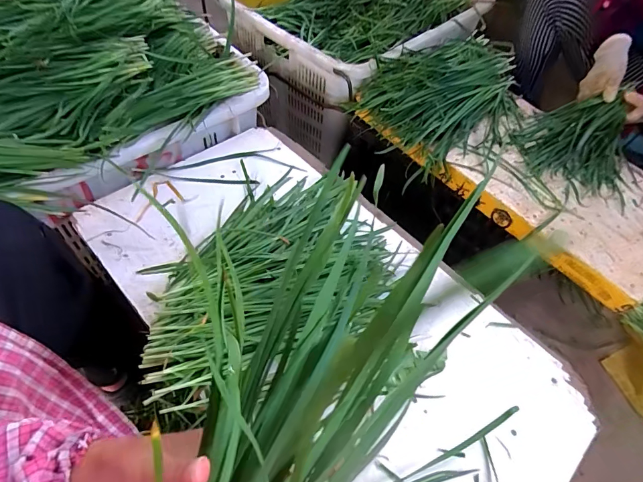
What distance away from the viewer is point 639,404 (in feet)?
2.533

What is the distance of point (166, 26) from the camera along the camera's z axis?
730 millimetres

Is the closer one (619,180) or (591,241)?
(591,241)

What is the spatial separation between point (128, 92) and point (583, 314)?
41.24 inches

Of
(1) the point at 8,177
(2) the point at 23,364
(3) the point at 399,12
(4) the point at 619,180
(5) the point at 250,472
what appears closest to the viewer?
(5) the point at 250,472

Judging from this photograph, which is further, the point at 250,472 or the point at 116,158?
the point at 116,158

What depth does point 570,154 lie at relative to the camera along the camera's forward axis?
0.762 m

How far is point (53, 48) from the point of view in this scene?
0.629 metres

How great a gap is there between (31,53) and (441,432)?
80.3cm

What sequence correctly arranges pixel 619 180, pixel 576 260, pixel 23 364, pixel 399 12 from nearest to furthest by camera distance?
1. pixel 23 364
2. pixel 576 260
3. pixel 619 180
4. pixel 399 12

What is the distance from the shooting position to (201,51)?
730 millimetres

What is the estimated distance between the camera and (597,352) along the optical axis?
85.0 cm

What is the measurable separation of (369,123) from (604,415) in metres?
0.731

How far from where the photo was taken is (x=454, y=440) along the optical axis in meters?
0.468

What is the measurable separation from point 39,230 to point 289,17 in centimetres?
74.4

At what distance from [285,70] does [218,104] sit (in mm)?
305

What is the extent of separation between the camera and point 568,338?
2.873ft

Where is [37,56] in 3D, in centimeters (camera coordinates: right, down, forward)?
(-44.3, -28.7, 61.4)

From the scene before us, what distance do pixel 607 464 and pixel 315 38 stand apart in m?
1.051

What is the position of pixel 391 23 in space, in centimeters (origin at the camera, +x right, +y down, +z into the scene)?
(17.4, -54.2, 97.9)

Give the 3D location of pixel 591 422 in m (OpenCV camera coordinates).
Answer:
(0.338, 0.228, 0.494)

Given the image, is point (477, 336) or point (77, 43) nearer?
point (477, 336)

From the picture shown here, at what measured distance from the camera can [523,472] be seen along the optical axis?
454 millimetres
